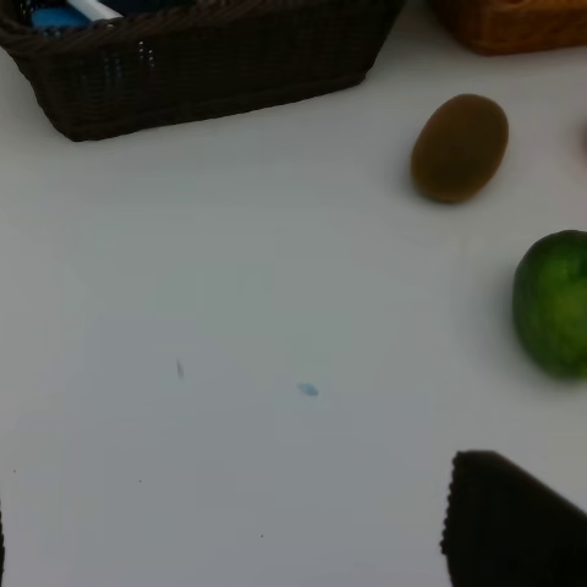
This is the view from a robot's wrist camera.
Edge to edge, the kiwi spans 54 millimetres.
The kiwi appears at a camera distance of 464 millimetres.
